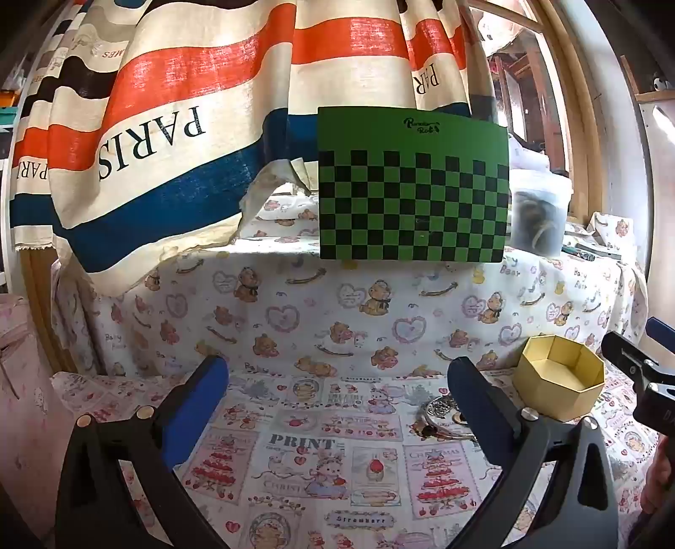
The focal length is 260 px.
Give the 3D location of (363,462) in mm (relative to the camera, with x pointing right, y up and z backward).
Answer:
(21, -140, -165)

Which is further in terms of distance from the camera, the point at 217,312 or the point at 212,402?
the point at 217,312

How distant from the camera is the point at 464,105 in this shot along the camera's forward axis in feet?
0.774

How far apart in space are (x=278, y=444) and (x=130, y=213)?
250 millimetres

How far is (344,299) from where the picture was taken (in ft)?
0.828

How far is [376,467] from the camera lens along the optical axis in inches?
6.33

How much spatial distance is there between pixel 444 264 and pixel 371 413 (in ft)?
0.523

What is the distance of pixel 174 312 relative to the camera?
267mm

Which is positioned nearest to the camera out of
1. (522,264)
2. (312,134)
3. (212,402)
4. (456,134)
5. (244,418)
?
(212,402)

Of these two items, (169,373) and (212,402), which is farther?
(169,373)

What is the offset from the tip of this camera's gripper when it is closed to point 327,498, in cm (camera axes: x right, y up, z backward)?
(-0.6, -11.5, -0.3)

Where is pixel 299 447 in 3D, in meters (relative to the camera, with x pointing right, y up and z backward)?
(-0.030, -0.135, -0.178)

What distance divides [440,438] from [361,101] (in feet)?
1.239

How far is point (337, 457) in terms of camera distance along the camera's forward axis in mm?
170

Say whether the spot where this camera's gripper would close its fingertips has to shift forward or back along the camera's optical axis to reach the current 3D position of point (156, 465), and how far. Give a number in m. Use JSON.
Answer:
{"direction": "back", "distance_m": 0.089}

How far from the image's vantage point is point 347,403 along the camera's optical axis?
0.772 feet

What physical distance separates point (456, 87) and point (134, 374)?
2.047 ft

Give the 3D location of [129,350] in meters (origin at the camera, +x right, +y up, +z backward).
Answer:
(-0.328, -0.109, -0.304)

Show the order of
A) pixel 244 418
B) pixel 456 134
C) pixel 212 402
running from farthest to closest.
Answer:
pixel 244 418 > pixel 456 134 > pixel 212 402

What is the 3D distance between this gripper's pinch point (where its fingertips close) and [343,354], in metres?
0.149

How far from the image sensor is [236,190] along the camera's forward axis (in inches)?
9.62

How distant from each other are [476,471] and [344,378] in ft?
0.571

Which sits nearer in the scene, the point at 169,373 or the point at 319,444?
the point at 319,444

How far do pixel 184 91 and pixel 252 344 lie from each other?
0.939 ft

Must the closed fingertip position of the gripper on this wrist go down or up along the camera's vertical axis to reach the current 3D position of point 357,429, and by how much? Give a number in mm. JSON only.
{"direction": "down", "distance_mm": 95}

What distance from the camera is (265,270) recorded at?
0.251 m

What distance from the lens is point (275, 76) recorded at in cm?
17.8
